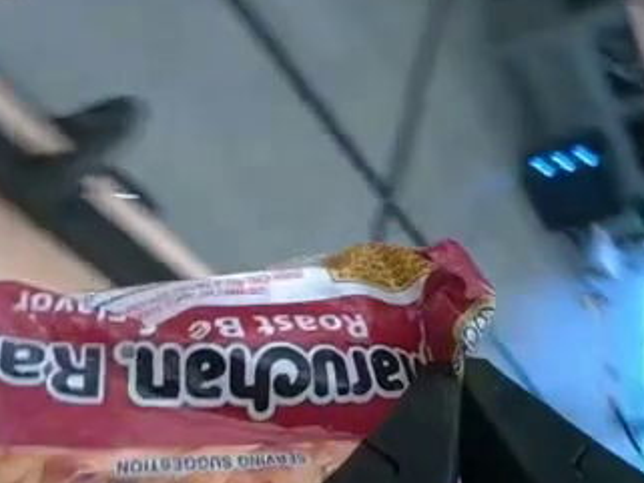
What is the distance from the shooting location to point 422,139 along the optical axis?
2.63 metres

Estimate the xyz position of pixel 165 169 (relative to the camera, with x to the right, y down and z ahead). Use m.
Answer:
(-0.357, -0.166, 1.578)

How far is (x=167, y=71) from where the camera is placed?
1659 millimetres

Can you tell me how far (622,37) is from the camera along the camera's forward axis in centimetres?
318.0

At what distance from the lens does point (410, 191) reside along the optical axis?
2444 millimetres

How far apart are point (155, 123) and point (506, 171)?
217.3 cm

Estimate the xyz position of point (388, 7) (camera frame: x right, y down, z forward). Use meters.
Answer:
(0.273, -0.940, 2.643)

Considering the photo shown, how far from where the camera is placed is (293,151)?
78.09 inches

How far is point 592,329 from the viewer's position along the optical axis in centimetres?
397.4

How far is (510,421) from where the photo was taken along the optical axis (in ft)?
0.25

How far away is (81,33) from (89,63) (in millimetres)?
65

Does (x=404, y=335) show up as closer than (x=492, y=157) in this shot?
Yes

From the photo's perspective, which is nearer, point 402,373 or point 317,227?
point 402,373

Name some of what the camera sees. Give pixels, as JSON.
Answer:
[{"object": "red packet", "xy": [119, 419]}]

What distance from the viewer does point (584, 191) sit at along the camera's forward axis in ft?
11.68

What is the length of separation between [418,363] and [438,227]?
2.50m

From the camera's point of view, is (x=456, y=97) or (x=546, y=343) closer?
(x=456, y=97)

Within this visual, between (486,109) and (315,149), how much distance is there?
58.21 inches
